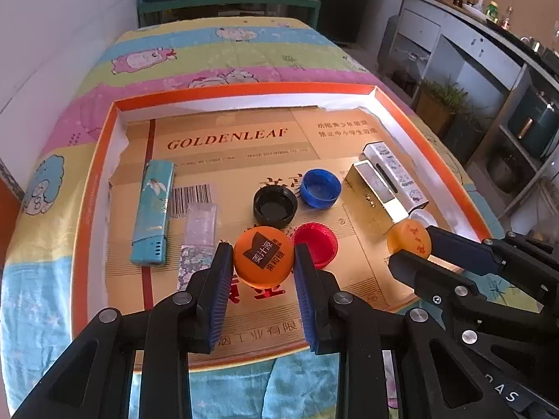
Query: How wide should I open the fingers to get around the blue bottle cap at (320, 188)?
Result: 3.1 cm wide.
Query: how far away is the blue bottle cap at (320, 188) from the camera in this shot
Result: Approximately 19.4 cm.
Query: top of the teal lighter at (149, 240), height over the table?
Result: Its top is 1.6 cm up.
